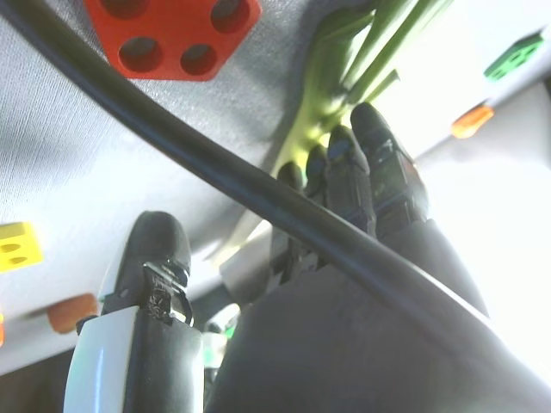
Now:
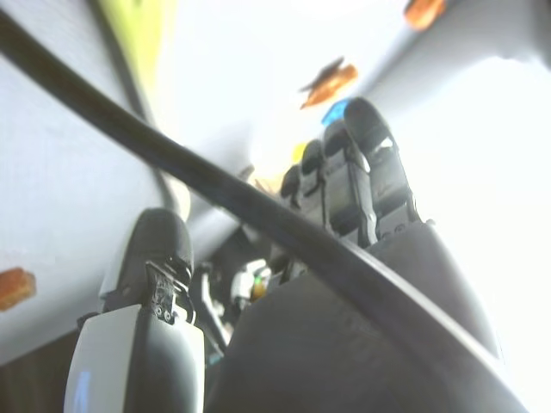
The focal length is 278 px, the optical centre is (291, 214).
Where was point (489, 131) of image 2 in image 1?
[501, 223]
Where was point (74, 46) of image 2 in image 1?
[256, 153]
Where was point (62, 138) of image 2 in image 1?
[200, 203]
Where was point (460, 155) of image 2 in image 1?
[473, 238]
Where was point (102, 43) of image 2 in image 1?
[271, 151]
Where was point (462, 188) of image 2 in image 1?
[472, 267]
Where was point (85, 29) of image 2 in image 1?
[269, 144]
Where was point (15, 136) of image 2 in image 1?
[175, 202]
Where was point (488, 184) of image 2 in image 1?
[495, 267]
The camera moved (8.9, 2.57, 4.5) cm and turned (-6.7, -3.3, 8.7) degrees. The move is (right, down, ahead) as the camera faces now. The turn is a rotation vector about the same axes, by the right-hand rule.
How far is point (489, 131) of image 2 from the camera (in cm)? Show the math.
Same point in image 1: (501, 223)
Lens distortion: small
With the camera's turn undone = (501, 223) rotated by (6.7, 3.3, -8.7) degrees = (526, 155)
Shift in x = 526 - 489 = 37 px
Pixels from centre = 526 - 291 = 235 px
Depth = (focal length * move right - pixels from centre * move ahead) / shift = (278 * 8.9 - 235 * 4.5) / 37 = (2474.2 - 1057.5) / 37 = 1416.7 / 37 = 38.3 cm
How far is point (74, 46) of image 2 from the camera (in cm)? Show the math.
Same point in image 1: (256, 153)
Lens distortion: small
With the camera's turn undone = (256, 153) rotated by (6.7, 3.3, -8.7) degrees = (260, 124)
Shift in x = 260 - 74 = 186 px
Pixels from centre = 260 - 291 = -31 px
Depth = (focal length * move right - pixels from centre * move ahead) / shift = (278 * 8.9 - (-31) * 4.5) / 186 = (2474.2 - (-139.5)) / 186 = 2613.7 / 186 = 14.1 cm
